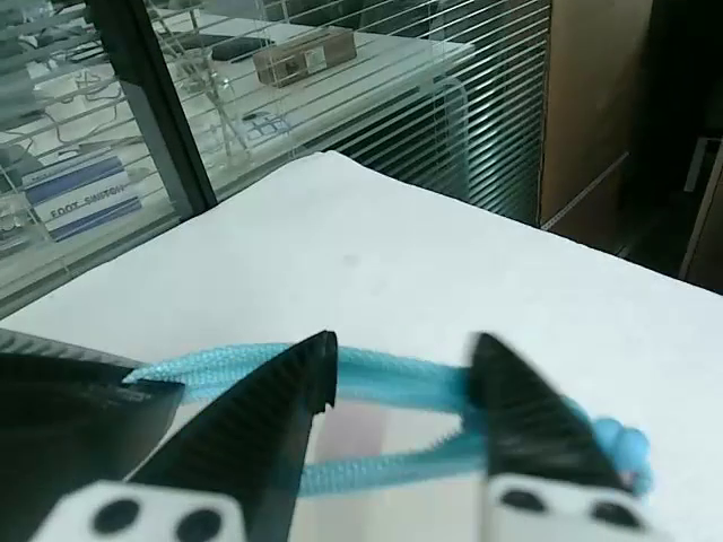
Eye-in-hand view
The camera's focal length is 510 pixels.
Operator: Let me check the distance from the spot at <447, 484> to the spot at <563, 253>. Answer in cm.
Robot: Around 25.9 cm.
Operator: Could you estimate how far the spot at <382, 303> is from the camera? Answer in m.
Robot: Around 0.466 m.
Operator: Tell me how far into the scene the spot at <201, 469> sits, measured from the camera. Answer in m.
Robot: Around 0.086 m.
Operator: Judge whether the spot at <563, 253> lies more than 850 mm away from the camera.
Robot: Nope.
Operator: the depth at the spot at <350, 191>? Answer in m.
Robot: Around 0.632 m.
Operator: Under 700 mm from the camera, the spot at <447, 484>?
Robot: Yep.
